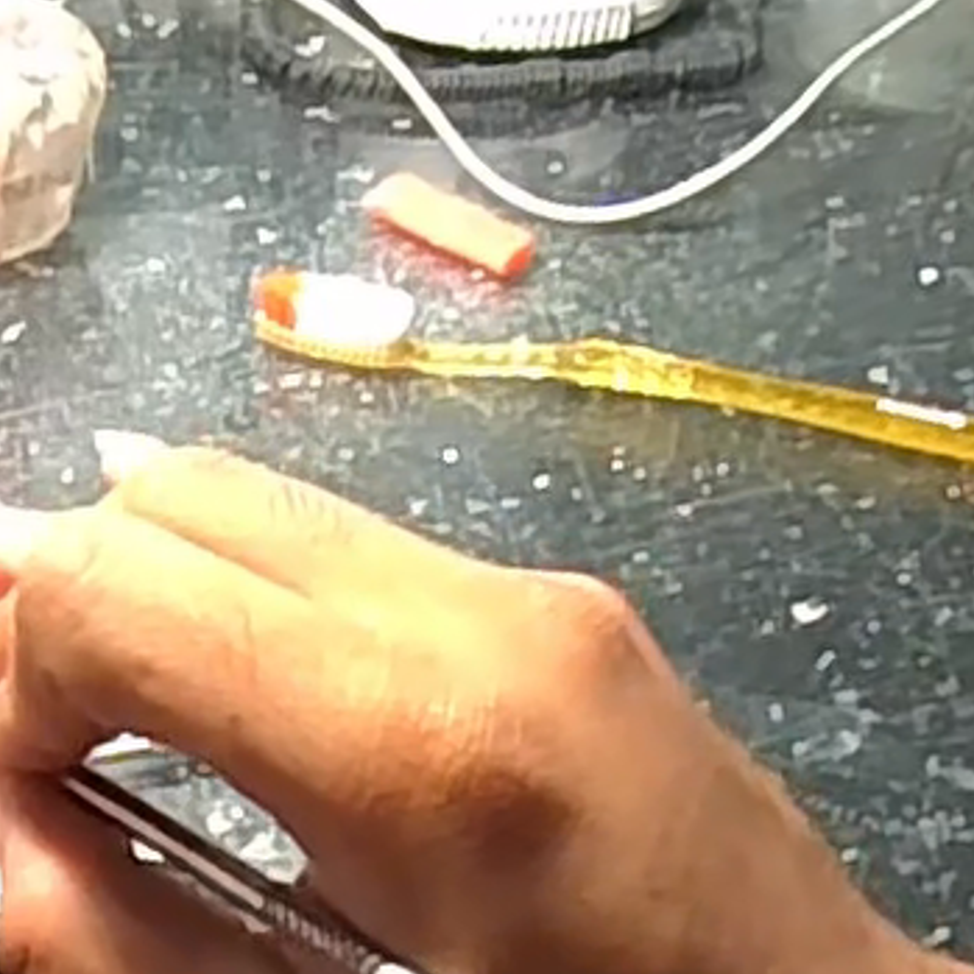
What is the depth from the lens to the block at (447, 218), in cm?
48.5
